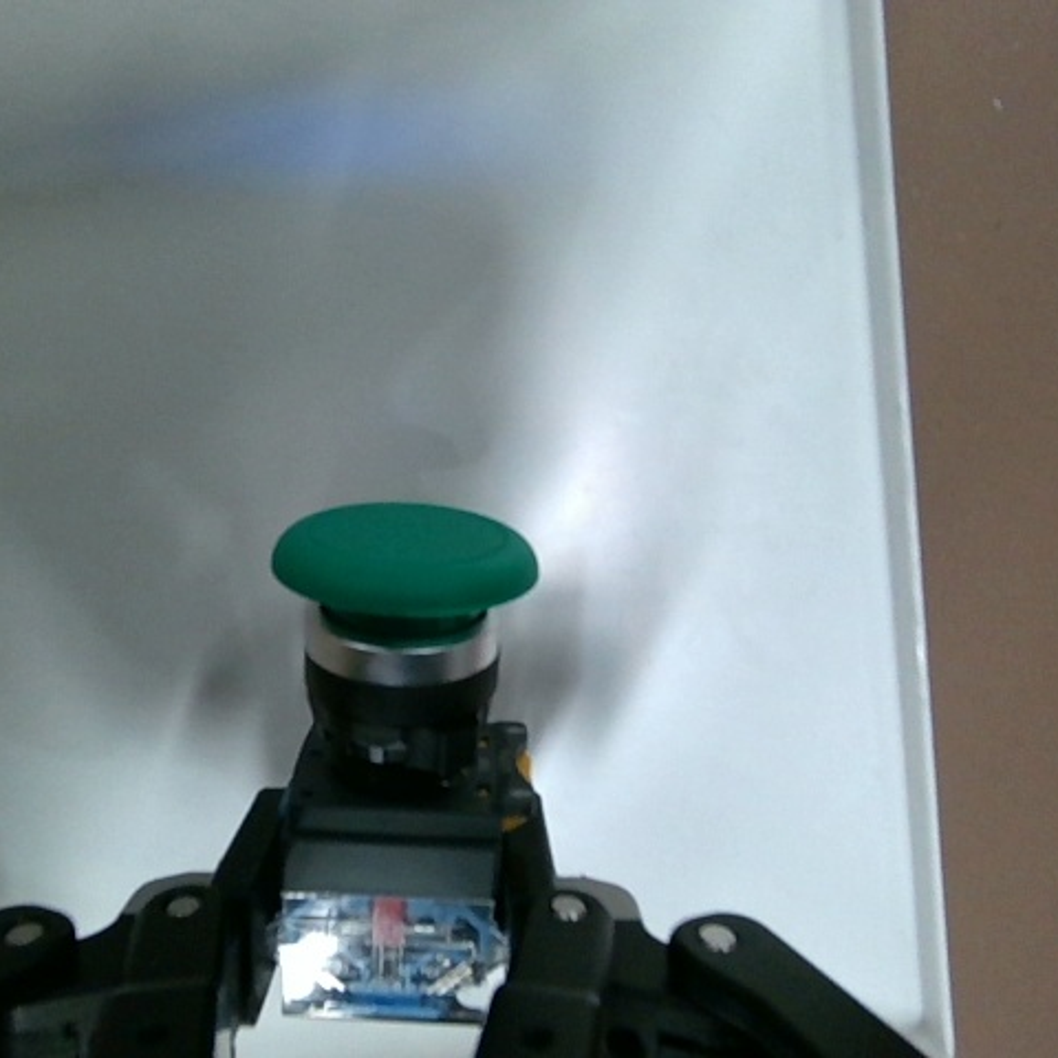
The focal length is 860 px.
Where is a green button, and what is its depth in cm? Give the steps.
Location: (369, 560)
Edges: (272, 559), (536, 565)
Apparent size = √((536 - 272)² + (565 - 559)²) = 264 px
Actual size ≈ 4.0 cm
Depth = focal length · actual size / apparent size = 860 · 4.0 / 264 = 13.0 cm
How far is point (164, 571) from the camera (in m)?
0.198
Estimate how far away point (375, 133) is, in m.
0.186
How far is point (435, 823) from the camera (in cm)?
12.2
